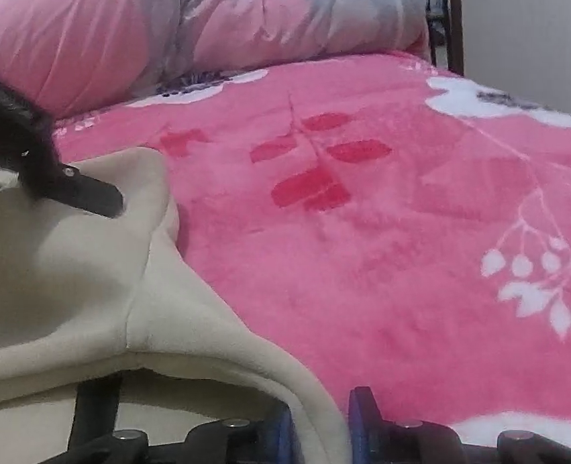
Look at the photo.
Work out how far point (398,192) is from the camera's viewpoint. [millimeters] Around 294 mm.
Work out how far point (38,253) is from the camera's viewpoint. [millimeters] Around 167 mm.
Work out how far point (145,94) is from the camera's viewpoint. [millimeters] Around 720 mm.
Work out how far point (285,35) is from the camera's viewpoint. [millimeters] Around 747 mm.
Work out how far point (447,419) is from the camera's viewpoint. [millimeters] Around 139 mm.
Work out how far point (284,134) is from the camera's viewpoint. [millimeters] Around 444 mm.
